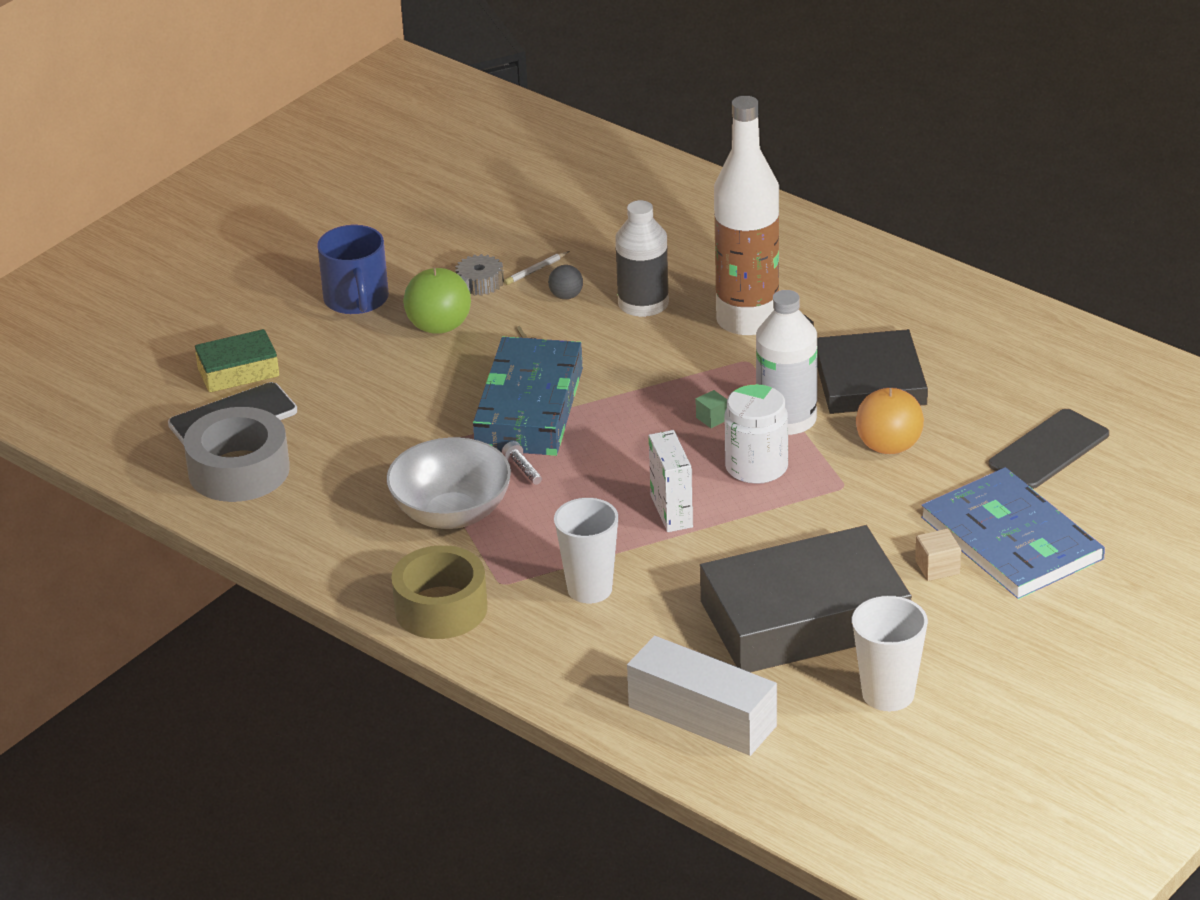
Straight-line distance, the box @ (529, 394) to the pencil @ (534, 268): 0.31 metres.
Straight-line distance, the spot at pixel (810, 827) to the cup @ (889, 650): 0.20 metres.
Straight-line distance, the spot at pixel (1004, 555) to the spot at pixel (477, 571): 0.57 metres.
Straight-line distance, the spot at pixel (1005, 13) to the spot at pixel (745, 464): 2.45 metres.
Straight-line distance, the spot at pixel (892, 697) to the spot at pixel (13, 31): 1.39 metres.
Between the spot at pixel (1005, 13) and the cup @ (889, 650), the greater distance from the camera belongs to the spot at pixel (1005, 13).
